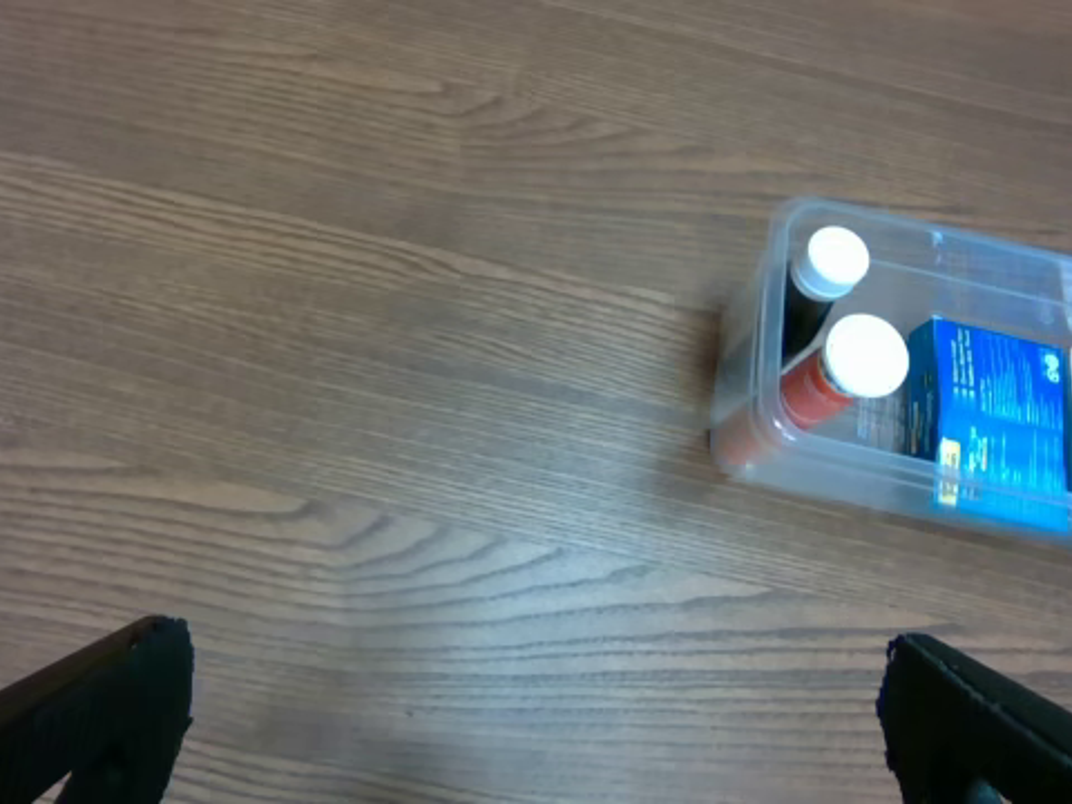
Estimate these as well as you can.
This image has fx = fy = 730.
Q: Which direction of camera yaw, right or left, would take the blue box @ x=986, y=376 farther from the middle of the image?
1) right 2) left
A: 2
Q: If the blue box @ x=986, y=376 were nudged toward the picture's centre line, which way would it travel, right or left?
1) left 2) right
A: 1
